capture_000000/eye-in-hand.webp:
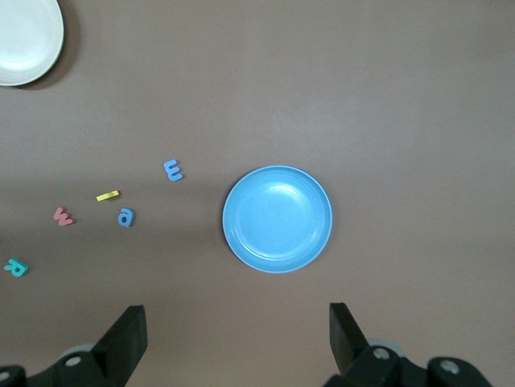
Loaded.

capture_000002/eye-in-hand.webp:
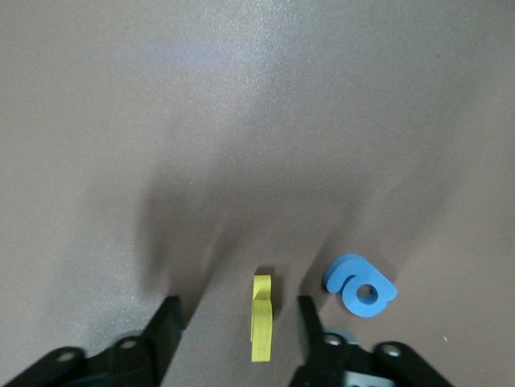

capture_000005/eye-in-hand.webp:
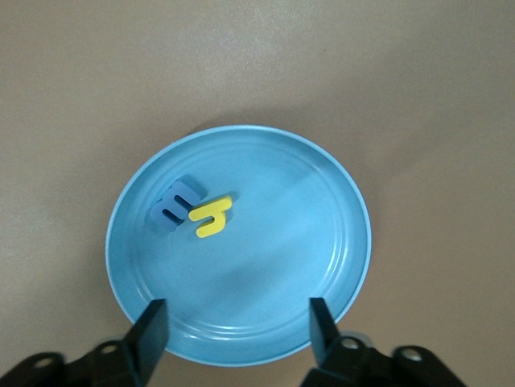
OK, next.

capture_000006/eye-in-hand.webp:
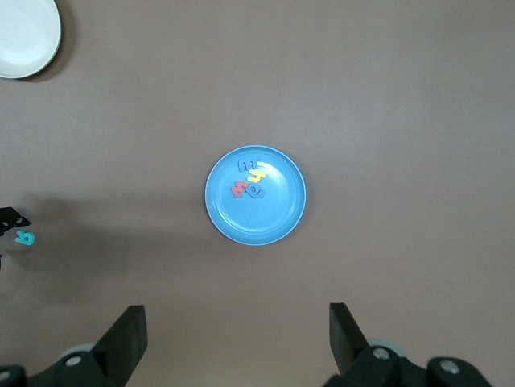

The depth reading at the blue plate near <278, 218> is 0.630 metres.
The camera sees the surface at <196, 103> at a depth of 0.614 metres.
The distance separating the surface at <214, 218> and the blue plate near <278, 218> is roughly 0.127 metres.
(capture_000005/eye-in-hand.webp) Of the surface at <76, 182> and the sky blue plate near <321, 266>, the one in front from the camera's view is the surface at <76, 182>.
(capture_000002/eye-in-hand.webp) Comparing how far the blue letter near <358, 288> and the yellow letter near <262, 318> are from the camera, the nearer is the yellow letter.
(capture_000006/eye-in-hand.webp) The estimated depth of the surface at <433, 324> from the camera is 0.653 metres.
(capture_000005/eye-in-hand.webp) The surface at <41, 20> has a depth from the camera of 0.194 metres.
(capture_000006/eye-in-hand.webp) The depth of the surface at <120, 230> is 0.647 metres.
